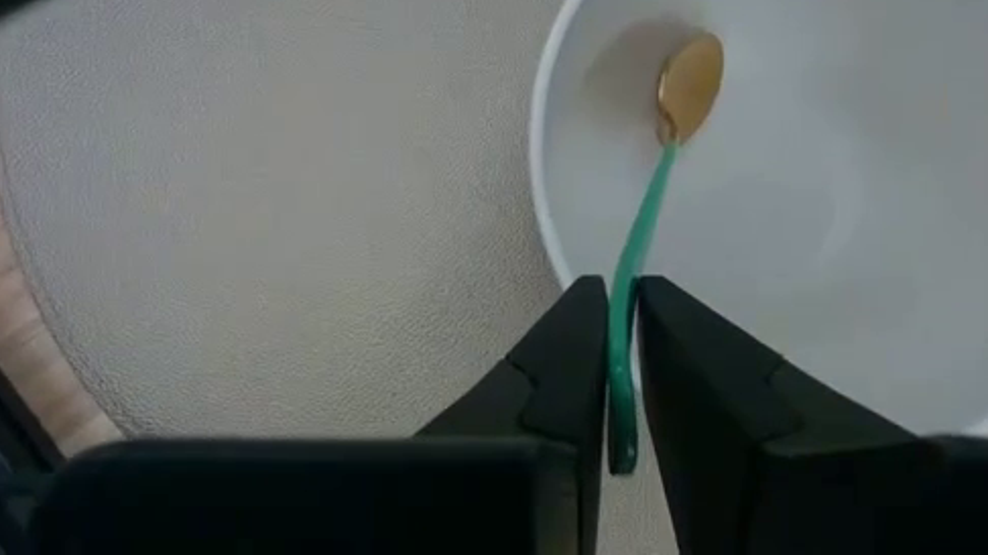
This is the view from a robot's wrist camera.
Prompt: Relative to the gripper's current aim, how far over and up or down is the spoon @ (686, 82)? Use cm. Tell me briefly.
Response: Just 3.0 cm to the right and 1.6 cm up.

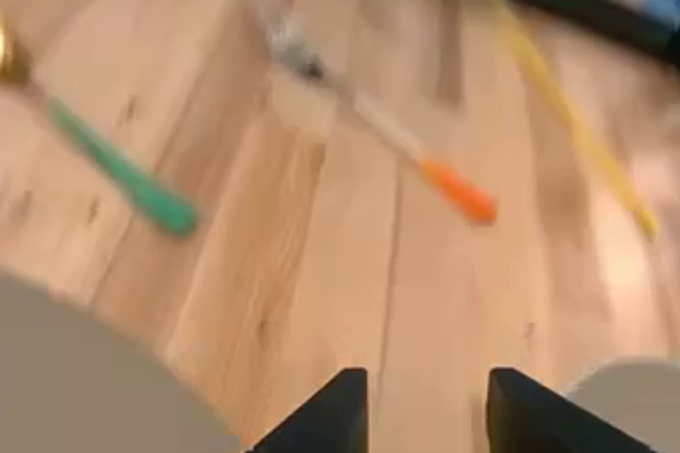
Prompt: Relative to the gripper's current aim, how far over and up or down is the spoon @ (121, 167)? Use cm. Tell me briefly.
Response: Just 13.0 cm to the left and 0.5 cm up.

